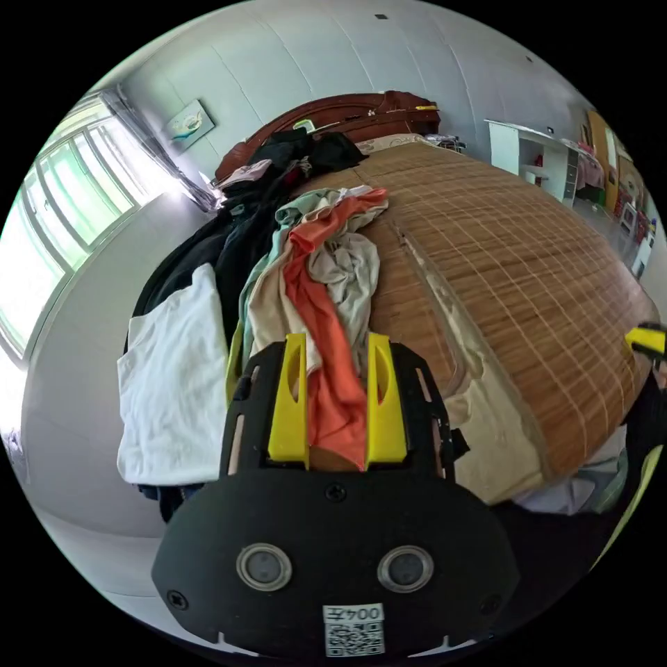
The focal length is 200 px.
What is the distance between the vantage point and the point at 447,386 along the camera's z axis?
35.5 centimetres

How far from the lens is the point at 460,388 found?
1.090ft

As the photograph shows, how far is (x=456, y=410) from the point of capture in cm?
31.3
